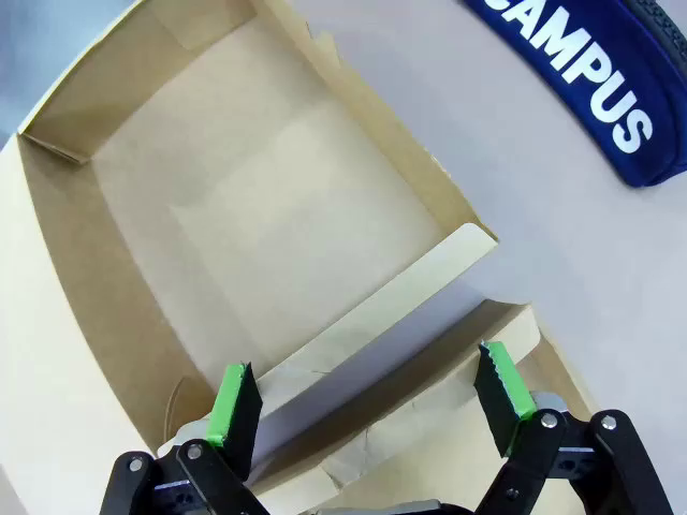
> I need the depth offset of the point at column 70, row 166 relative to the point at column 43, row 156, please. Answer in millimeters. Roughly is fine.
34
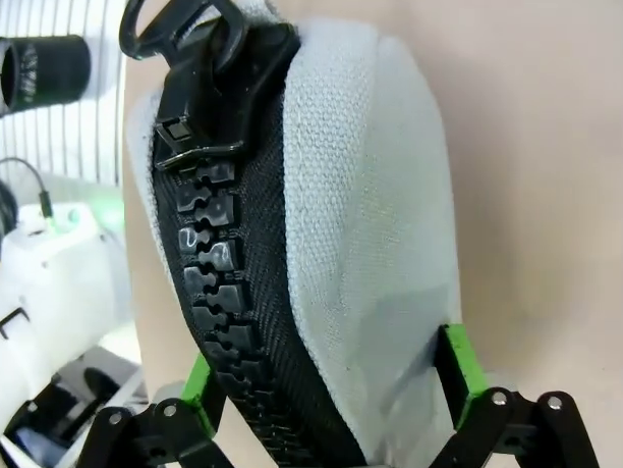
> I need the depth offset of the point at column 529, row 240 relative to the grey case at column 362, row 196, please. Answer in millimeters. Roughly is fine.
63
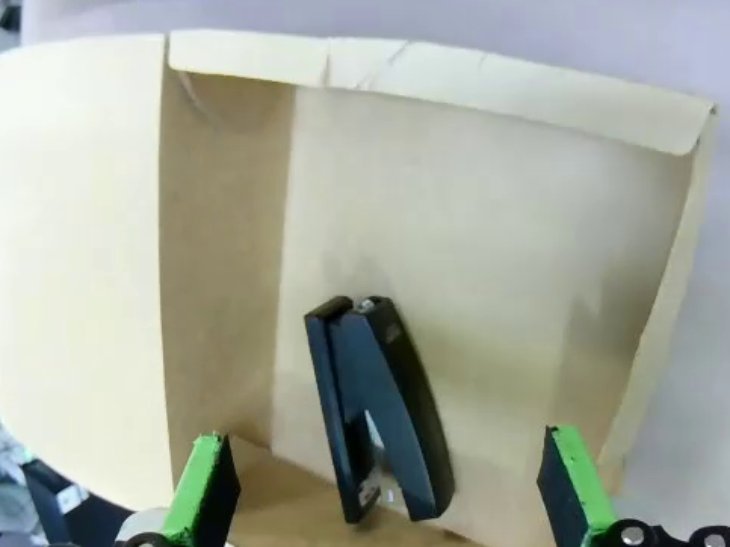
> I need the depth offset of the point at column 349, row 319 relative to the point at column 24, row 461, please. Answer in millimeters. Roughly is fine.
-1381
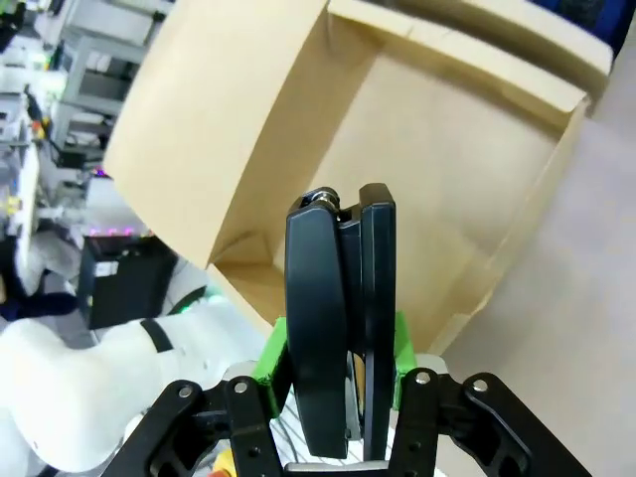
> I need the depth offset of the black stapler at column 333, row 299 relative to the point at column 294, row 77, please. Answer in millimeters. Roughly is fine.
-123
